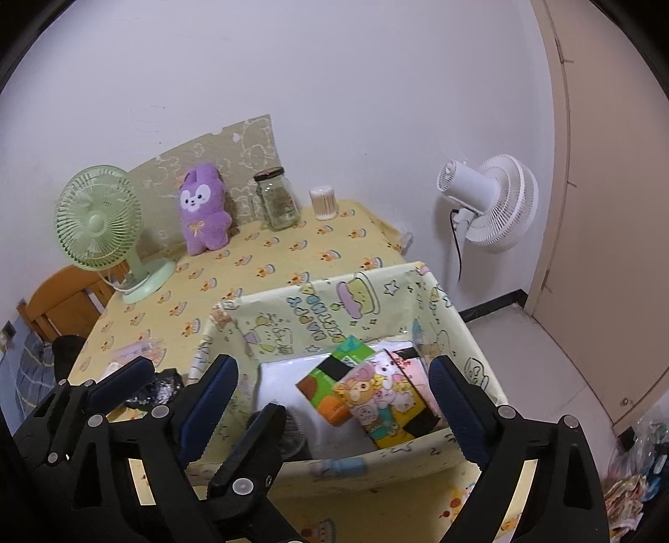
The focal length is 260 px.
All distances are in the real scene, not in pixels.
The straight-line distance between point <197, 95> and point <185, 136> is 117 mm.
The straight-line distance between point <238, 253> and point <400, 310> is 415 mm.
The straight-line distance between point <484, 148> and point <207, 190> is 841 mm.
